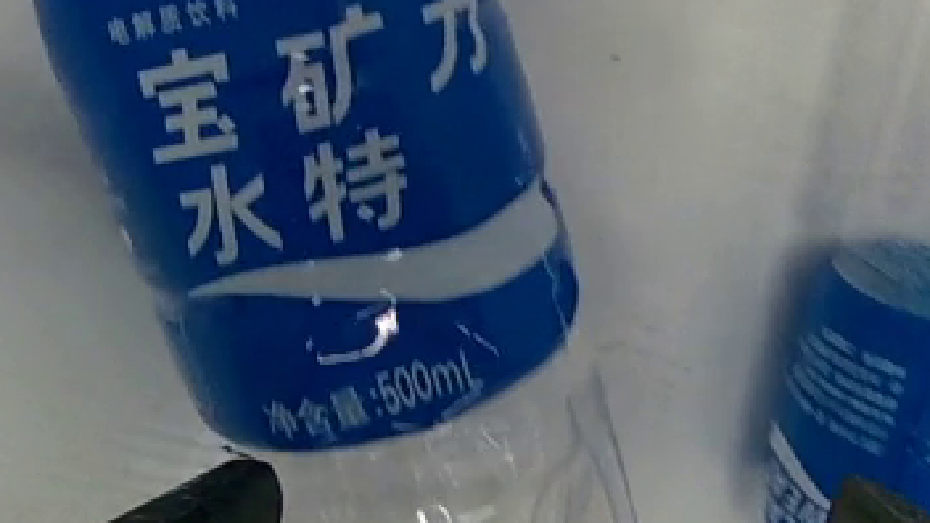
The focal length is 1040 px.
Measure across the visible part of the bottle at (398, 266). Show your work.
Physical span ≈ 5.9 cm
Edges: (173, 346), (559, 209)
Span in the image = √((559 - 173)² + (346 - 209)²) = 410 px
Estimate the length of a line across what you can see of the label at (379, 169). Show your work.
Physical span ≈ 5.8 cm
Edges: (128, 235), (537, 128)
Span in the image = √((537 - 128)² + (235 - 128)²) = 423 px
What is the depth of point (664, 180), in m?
0.23
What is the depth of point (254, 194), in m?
0.13
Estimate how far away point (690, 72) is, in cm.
21.7
